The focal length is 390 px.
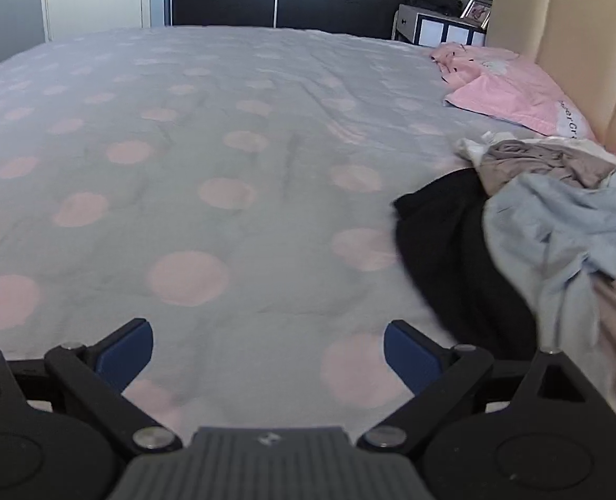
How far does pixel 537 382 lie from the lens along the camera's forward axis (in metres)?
0.073

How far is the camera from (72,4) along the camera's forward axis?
195.0 cm

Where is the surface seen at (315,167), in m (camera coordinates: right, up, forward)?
(0.012, 0.114, 0.542)

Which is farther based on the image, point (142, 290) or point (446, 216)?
point (446, 216)

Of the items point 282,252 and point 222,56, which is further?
point 222,56

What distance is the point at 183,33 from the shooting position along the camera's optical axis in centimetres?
125.3

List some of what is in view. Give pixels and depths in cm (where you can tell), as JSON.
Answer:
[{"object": "pink pillow", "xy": [515, 97], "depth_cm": 86.8}, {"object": "black garment", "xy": [452, 245], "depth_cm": 40.4}, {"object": "cream headboard", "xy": [594, 34]}, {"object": "pale blue shirt", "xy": [583, 224], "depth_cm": 37.4}]

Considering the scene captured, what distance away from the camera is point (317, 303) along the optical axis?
0.352 meters

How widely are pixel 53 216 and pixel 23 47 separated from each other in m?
2.518

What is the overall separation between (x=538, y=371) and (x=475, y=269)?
0.318m

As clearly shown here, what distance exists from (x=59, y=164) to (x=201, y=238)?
11.26 inches

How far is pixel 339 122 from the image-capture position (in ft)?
2.219

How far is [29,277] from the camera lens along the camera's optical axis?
321 mm

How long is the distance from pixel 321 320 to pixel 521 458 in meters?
0.290

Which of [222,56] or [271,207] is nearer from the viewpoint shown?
[271,207]

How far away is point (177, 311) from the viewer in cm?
32.5

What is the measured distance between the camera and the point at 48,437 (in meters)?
0.049

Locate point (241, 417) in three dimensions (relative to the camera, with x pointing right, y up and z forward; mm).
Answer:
(-45, -118, 255)
